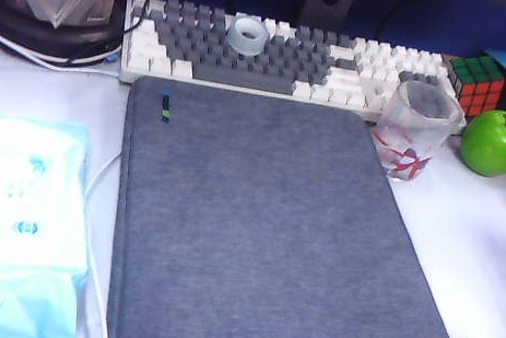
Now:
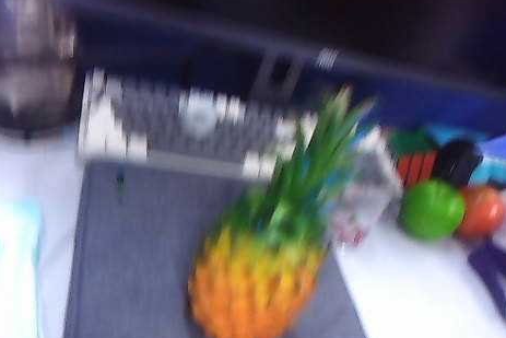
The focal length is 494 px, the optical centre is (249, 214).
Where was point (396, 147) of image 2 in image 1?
[459, 73]
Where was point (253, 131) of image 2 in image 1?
[304, 52]
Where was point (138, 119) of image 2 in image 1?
[182, 38]
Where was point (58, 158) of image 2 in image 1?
[102, 78]
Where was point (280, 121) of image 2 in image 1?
[333, 42]
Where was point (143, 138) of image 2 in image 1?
[188, 59]
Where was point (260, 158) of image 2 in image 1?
[312, 80]
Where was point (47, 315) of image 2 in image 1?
[95, 237]
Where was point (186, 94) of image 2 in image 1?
[233, 11]
